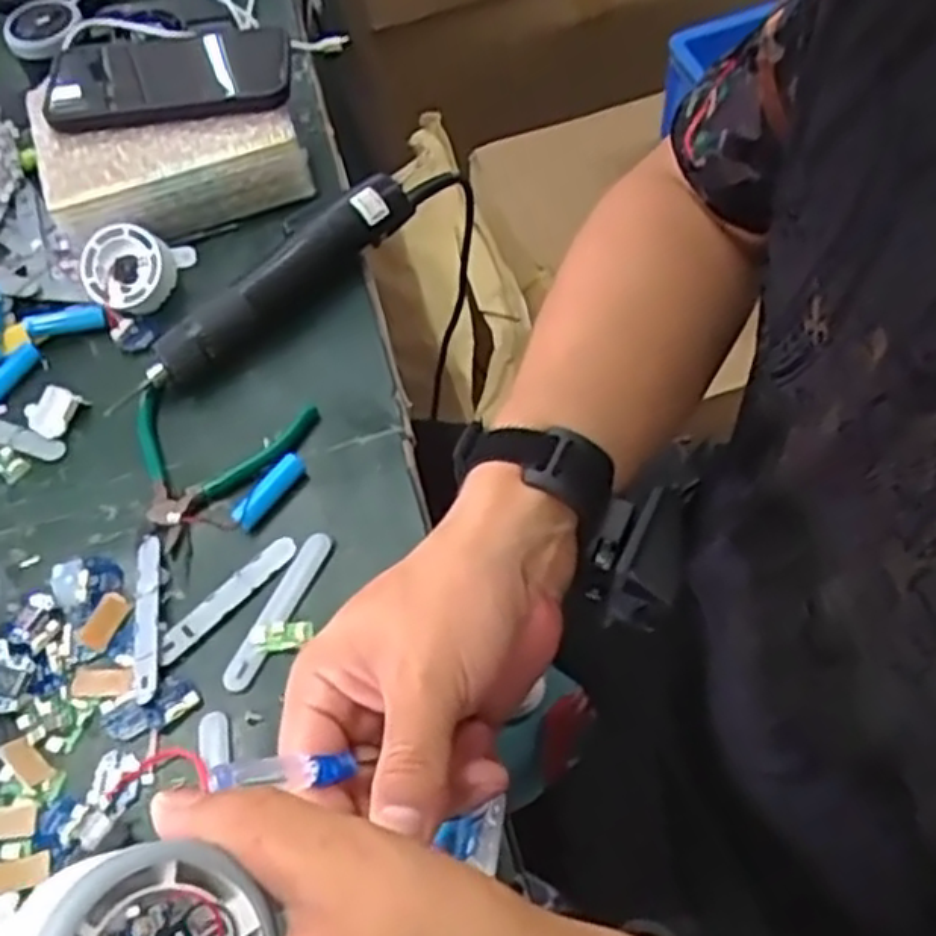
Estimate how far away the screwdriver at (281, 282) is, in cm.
60.7
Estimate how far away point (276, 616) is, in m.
0.497
